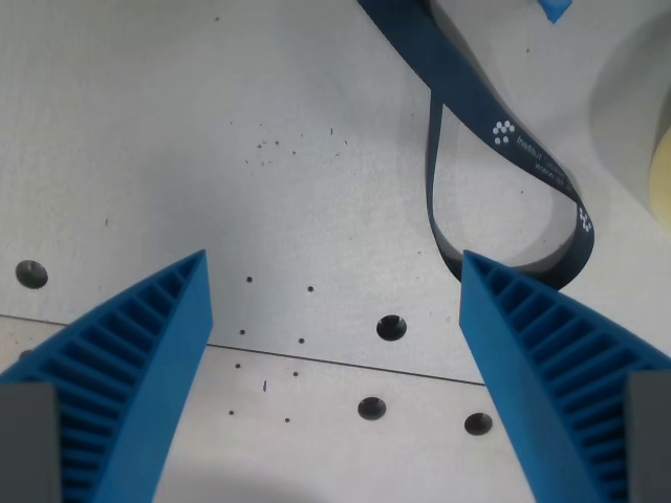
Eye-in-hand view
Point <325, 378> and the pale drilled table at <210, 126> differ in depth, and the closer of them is the pale drilled table at <210, 126>.
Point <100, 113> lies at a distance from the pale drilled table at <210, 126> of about 6 cm.
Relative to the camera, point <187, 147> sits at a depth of 34 cm.
